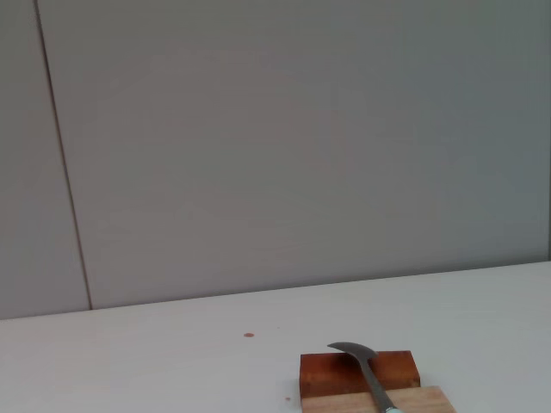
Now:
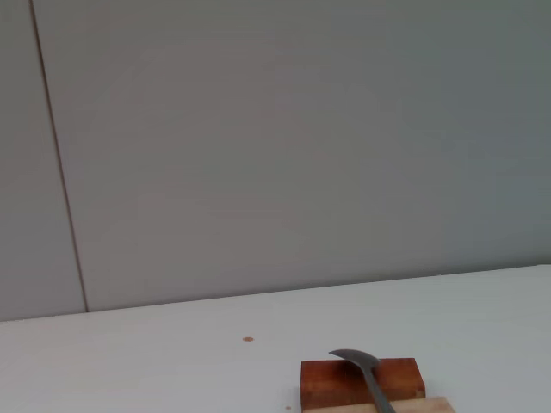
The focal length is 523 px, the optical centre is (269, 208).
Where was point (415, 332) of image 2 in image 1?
[411, 326]
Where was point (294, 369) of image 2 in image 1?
[293, 362]
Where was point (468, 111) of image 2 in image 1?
[463, 111]
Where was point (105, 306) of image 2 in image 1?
[108, 304]
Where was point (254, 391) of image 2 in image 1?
[255, 384]
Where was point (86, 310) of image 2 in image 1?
[90, 307]
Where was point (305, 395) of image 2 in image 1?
[304, 386]
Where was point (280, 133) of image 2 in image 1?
[278, 134]
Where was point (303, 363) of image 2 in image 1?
[302, 356]
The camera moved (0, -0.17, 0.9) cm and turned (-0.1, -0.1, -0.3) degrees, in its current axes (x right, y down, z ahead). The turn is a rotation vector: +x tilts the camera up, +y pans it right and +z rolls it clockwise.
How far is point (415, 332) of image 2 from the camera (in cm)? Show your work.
Match in image 1: (411, 326)
Lens distortion: small
Without the rotation = (411, 326) rotated by (0.1, 0.1, 0.3) degrees = (411, 326)
Parallax in y = 326 − 332 = -6 px, too small to triangulate
Estimated depth ≈ 34.5 cm
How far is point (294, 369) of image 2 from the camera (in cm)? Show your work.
Match in image 1: (293, 362)
Lens distortion: small
Without the rotation = (293, 362) rotated by (0.1, 0.1, 0.3) degrees = (293, 361)
Parallax in y = 361 − 369 = -8 px, too small to triangulate
Estimated depth ≈ 31.3 cm
